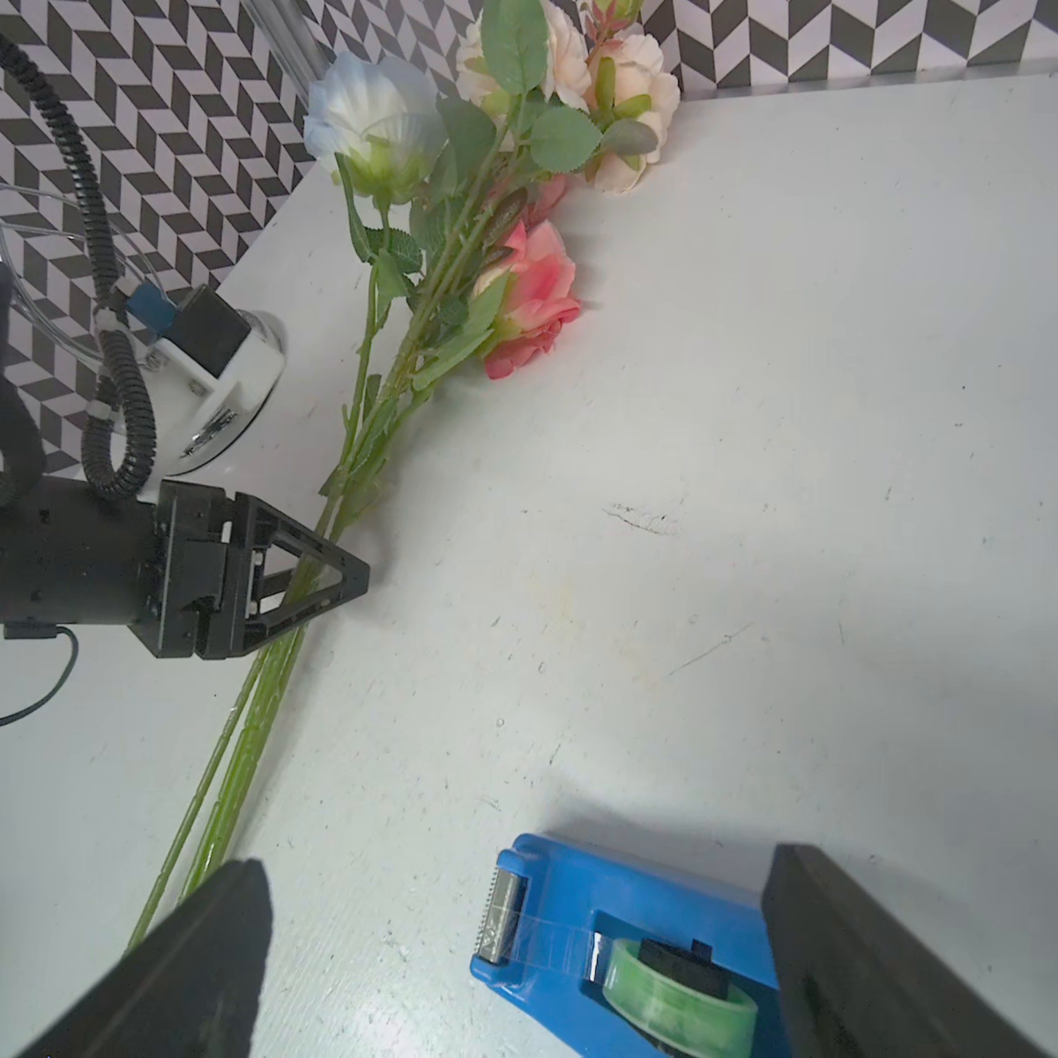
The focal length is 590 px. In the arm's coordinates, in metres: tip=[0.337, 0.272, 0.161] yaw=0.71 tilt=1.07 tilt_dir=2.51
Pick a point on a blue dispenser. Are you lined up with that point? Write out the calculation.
Blue dispenser: at (575, 902)
Where the gripper would land if it went straight down: (623, 916)
Error right in the picture ≈ -0.017 m
Error up in the picture ≈ 0.004 m
Picture right, in the arm's axes = (cos(yaw), sin(yaw)) = (cos(0.71), sin(0.71)) = (0.758, 0.652)
Picture up, in the arm's axes = (-sin(yaw), cos(yaw)) = (-0.652, 0.758)
Move = error right * picture right + error up * picture up = -0.017 * (0.758, 0.652) + 0.004 * (-0.652, 0.758) = (-0.015, -0.008) m
New position = tip + move = (0.337, 0.272) + (-0.015, -0.008) = (0.322, 0.264) m
Distance to move = sqrt((-0.015)^2 + (-0.008)^2) = 0.017 m
Lined up (within 0.02 m)? 0.017 < 0.02, so yes
